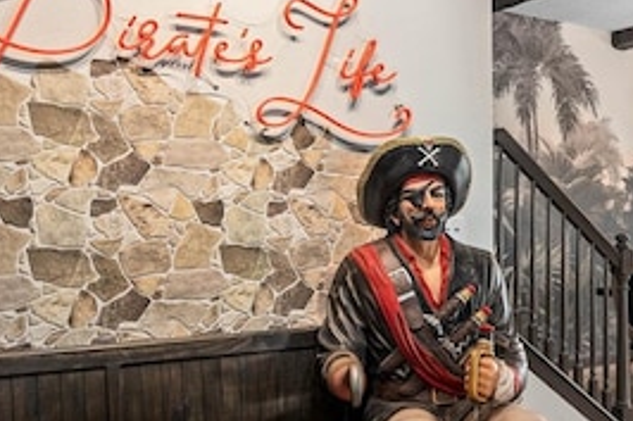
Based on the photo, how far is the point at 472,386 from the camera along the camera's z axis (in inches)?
86.7

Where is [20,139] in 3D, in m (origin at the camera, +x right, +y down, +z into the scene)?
(-0.87, -0.21, 2.52)

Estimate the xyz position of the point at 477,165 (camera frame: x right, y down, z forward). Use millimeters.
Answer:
(666, -186, 3309)

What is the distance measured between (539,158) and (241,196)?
4.17 m

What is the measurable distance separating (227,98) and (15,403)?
3.76 ft

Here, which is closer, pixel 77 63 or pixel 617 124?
pixel 77 63

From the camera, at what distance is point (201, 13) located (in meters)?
2.76

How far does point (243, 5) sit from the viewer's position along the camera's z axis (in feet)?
9.31

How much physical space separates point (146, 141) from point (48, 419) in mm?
889

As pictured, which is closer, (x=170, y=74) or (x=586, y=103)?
(x=170, y=74)

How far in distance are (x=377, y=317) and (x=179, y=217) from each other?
0.76 m

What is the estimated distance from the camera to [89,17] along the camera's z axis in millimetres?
2598

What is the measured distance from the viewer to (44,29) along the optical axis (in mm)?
2543

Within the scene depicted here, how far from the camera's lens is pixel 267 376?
276 centimetres

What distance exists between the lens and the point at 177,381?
261 centimetres

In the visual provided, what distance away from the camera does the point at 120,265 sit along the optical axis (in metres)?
2.66

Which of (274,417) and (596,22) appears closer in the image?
(274,417)

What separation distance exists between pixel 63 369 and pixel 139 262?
0.41 meters

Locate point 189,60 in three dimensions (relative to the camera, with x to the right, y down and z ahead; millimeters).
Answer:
(-410, -493, 2743)

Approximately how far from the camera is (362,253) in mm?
2490

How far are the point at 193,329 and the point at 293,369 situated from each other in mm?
363
